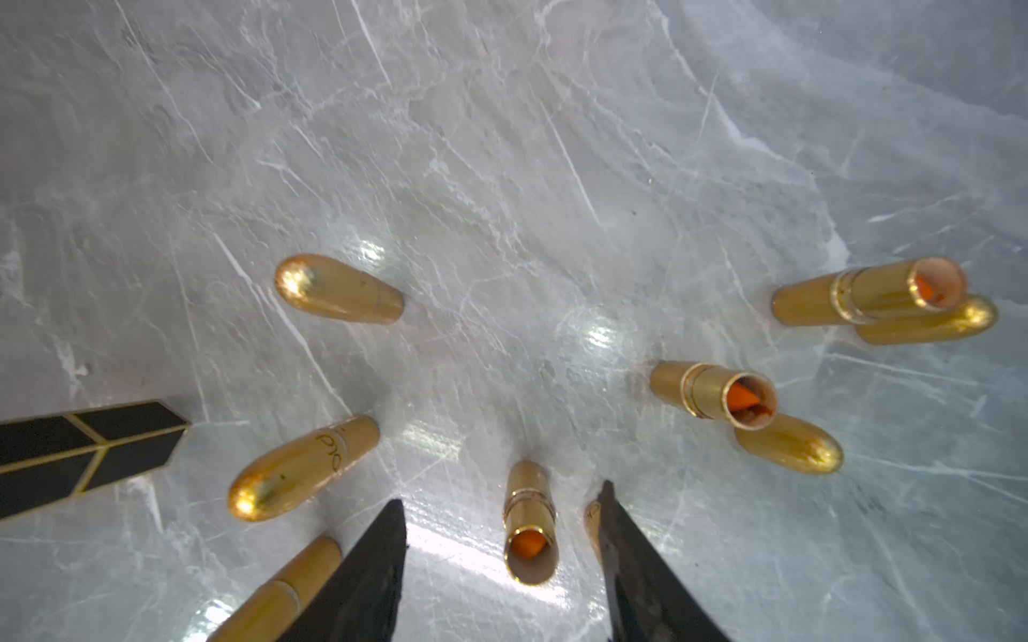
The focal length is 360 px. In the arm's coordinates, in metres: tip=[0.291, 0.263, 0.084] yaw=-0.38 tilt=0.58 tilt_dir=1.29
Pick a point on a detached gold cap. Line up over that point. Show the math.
Detached gold cap: at (794, 444)
Going straight down, the gripper lands at: (515, 449)
Offset right in the picture ≈ 0.103 m
Offset up in the picture ≈ 0.011 m
Picture right, in the arm's axes = (cos(yaw), sin(yaw)) = (cos(-0.38), sin(-0.38)) = (0.929, -0.371)
Picture up, in the arm's axes = (-sin(yaw), cos(yaw)) = (0.371, 0.929)
Move = offset right * picture right + offset up * picture up = 0.103 * (0.929, -0.371) + 0.011 * (0.371, 0.929) = (0.100, -0.028) m
Target = tip + move = (0.291, 0.263) + (0.100, -0.028) = (0.391, 0.235) m
Length of the move = sqrt(0.100^2 + (-0.028)^2) = 0.104 m
Already lined up (within 0.02 m)? 0.104 >= 0.02, so no
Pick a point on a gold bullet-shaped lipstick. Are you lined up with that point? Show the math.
Gold bullet-shaped lipstick: at (297, 469)
Going straight down, the gripper lands at: (515, 449)
Offset right in the picture ≈ -0.066 m
Offset up in the picture ≈ 0.007 m (measured in the arm's xy plane; from this camera angle, the point appears below the landing spot)
Picture right, in the arm's axes = (cos(yaw), sin(yaw)) = (cos(-0.38), sin(-0.38)) = (0.929, -0.371)
Picture up, in the arm's axes = (-sin(yaw), cos(yaw)) = (0.371, 0.929)
Move = offset right * picture right + offset up * picture up = -0.066 * (0.929, -0.371) + 0.007 * (0.371, 0.929) = (-0.059, 0.031) m
Target = tip + move = (0.291, 0.263) + (-0.059, 0.031) = (0.232, 0.294) m
Length of the move = sqrt((-0.059)^2 + 0.031^2) = 0.067 m
Lined up (within 0.02 m)? 0.067 >= 0.02, so no
